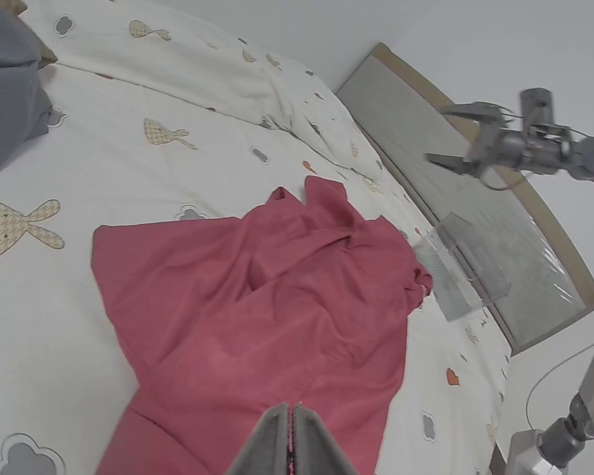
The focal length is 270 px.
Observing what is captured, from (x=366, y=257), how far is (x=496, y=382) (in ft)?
2.037

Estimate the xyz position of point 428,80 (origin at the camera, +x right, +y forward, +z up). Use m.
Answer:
(0.626, 1.160, 0.757)

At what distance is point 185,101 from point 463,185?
102.9 centimetres

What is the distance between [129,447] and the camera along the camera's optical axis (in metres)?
0.118

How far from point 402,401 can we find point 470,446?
210 millimetres

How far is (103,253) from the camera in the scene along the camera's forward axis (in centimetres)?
19.4

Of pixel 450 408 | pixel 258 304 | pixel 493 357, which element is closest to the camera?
pixel 258 304

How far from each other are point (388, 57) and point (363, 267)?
1.362 m

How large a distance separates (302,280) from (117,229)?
0.604ft

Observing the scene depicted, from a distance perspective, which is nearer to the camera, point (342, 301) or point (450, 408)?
point (342, 301)

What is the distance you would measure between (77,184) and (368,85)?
1.392 meters

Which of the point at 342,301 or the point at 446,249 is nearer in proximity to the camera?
the point at 342,301

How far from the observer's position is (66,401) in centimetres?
12.1

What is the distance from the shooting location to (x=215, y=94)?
514 mm

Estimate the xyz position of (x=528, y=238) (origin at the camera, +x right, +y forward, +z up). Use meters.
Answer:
(0.858, 0.846, 0.019)

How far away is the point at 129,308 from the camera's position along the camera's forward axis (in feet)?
0.587

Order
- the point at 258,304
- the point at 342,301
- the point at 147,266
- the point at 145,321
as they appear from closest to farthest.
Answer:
1. the point at 145,321
2. the point at 147,266
3. the point at 258,304
4. the point at 342,301

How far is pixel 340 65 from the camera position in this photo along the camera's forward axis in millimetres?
1269

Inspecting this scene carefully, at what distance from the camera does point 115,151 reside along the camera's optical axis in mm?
288

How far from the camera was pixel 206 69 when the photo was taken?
1.615 ft

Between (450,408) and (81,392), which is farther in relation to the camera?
(450,408)

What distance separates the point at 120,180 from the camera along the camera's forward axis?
26.6cm

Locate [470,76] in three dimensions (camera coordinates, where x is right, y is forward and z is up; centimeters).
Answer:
(81.5, 108.4, 77.6)
